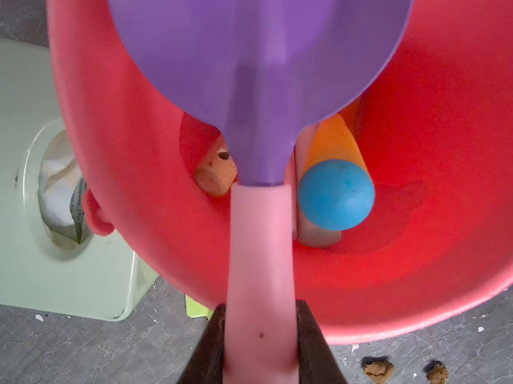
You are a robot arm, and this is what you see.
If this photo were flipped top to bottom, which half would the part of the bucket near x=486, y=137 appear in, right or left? right
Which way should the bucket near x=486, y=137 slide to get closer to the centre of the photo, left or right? left
